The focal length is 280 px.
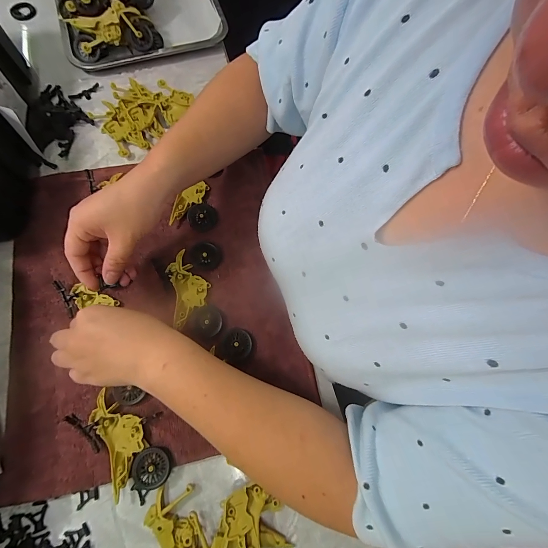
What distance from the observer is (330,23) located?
8.79 inches

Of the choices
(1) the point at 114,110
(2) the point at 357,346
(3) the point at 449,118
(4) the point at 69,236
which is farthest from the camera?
(1) the point at 114,110

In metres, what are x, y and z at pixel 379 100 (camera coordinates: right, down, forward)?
(0.071, -0.116, 0.190)

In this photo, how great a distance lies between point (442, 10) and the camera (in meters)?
0.162

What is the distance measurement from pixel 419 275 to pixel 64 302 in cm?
37.6

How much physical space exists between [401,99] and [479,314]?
0.140 m

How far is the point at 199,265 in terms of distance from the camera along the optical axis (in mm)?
365

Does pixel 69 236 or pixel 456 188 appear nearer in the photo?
pixel 456 188

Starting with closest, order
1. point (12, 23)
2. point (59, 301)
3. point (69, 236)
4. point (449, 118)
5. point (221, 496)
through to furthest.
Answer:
point (449, 118) → point (69, 236) → point (221, 496) → point (59, 301) → point (12, 23)

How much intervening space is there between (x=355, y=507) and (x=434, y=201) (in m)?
0.223

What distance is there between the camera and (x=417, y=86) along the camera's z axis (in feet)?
0.569

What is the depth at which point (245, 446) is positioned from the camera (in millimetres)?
224

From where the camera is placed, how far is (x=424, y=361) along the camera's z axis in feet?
0.627

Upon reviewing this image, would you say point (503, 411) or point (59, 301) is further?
point (59, 301)

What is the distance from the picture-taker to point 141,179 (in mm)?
267

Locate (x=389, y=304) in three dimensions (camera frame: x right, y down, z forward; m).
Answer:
(0.082, 0.022, 0.203)

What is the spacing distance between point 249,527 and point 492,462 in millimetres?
236

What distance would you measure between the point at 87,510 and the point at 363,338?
332 millimetres

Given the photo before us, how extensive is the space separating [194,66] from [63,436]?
0.563m

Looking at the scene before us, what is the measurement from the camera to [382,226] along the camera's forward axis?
19.8 cm

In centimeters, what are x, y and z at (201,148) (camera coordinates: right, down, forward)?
(-7.8, -13.4, 30.5)

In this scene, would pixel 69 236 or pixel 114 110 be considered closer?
pixel 69 236

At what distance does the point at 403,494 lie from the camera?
0.192 metres
